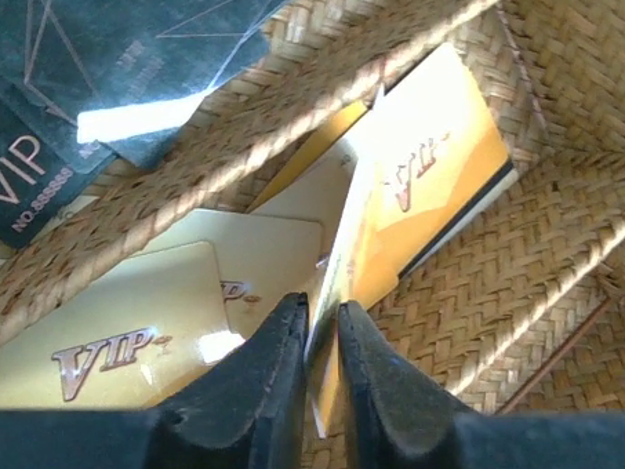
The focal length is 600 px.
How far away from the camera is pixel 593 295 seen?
0.883 ft

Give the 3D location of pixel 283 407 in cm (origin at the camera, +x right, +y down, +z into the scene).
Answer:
(-0.4, 2.7, 9.4)

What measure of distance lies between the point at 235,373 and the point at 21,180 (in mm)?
94

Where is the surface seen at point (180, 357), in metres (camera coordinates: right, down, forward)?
(-0.041, 0.038, 0.184)

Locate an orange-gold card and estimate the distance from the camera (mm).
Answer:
(432, 171), 215 mm

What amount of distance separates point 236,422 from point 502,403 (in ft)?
0.691

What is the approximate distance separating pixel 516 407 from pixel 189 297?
0.505ft

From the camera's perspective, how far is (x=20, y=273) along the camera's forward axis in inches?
5.46

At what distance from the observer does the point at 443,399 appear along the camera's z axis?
83 mm

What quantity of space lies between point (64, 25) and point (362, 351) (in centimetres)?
11.0

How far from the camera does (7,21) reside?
144 millimetres

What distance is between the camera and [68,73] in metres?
0.151

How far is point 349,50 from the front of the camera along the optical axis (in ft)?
0.538

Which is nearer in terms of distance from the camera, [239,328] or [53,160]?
[53,160]

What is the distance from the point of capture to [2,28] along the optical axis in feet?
0.472

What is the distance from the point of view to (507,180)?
233 mm

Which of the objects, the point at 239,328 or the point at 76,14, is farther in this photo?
the point at 239,328

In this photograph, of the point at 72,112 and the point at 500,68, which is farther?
the point at 500,68
